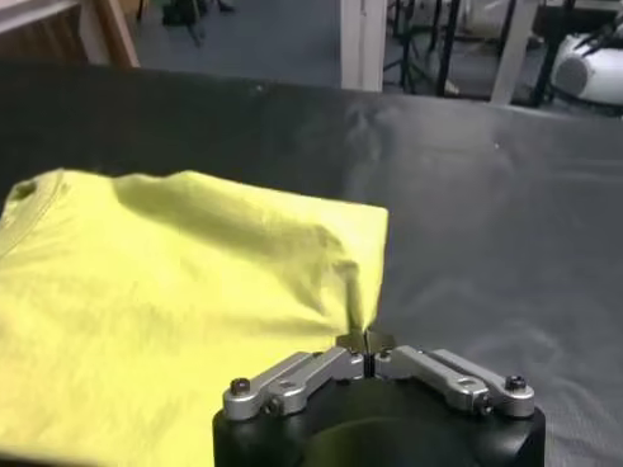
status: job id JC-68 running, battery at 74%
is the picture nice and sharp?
not really, it's a bit soft and blurry, especially toward the lower left.
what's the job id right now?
the job id is JC-68.
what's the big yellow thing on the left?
it looks like a t-shirt laid out on the dark surface.
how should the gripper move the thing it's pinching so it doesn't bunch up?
keep a firm hold on the edge and pull slowly so the material stays flat.
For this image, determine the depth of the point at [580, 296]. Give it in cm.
around 26.4cm
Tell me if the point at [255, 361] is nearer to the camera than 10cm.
nope
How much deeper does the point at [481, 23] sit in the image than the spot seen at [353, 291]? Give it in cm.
around 275.8cm
